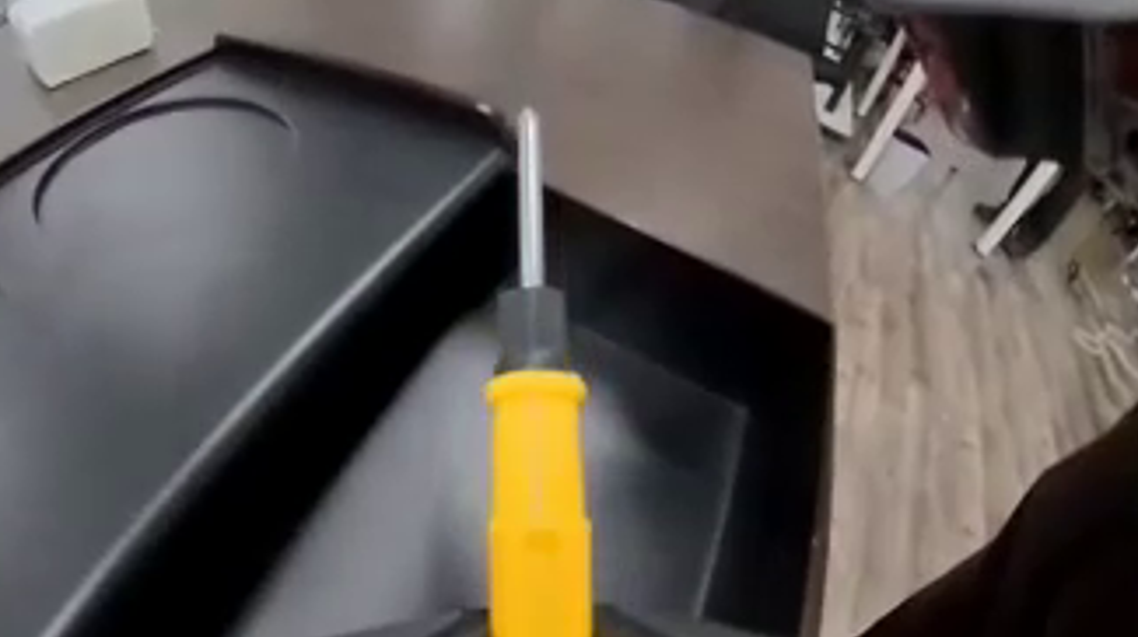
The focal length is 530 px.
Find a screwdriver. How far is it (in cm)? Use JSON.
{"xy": [544, 586], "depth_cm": 10.2}
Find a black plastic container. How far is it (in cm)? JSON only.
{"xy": [194, 274], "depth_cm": 11.6}
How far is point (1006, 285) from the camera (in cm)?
172.9
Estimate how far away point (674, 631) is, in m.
0.095
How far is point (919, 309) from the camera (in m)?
1.488
